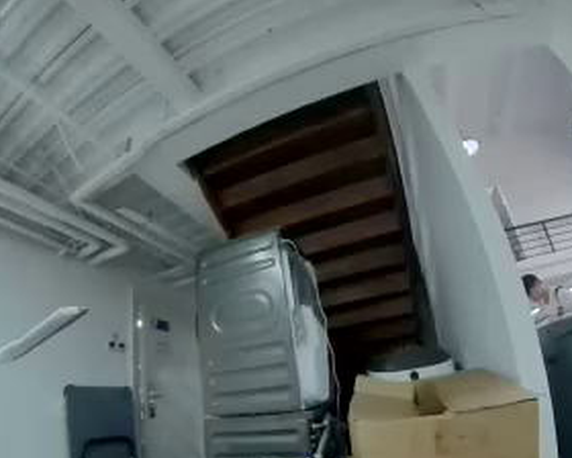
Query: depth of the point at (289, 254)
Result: That's 1.44 m.
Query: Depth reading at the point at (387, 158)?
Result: I'd say 1.91 m.
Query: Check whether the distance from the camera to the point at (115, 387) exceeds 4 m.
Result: No.
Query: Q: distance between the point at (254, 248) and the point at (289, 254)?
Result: Around 0.16 m.
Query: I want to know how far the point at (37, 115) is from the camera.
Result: The point at (37, 115) sits about 1.54 m away.
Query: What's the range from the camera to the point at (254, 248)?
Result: 1.44 m from the camera.
